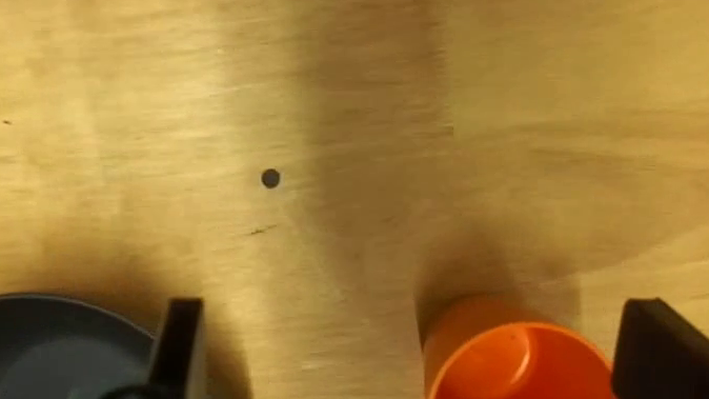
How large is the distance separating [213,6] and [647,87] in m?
0.208

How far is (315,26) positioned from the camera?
14.58 inches

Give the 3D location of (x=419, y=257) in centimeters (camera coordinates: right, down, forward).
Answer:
(3.1, 2.9, 38.6)

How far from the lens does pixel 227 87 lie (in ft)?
1.218

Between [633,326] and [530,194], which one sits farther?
[530,194]

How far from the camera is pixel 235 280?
382 millimetres

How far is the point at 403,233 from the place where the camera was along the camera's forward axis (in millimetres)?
384

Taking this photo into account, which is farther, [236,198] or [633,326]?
[236,198]

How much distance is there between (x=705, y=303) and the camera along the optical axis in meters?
0.397

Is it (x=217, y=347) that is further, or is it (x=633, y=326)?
(x=217, y=347)

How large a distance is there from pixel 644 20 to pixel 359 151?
0.143 metres

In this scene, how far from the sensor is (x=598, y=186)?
38.7 cm

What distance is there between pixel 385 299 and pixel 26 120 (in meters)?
0.198

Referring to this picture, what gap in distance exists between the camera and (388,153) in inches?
14.93

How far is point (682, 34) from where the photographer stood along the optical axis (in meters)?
0.380

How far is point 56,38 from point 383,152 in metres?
0.167

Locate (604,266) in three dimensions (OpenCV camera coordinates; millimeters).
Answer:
(121, 33, 392)

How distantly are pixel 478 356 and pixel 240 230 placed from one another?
5.28 inches

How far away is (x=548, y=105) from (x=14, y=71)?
25.7 centimetres

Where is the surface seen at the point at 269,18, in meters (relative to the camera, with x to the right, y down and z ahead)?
(-0.041, -0.086, 0.369)

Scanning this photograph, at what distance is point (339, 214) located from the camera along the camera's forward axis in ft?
1.252
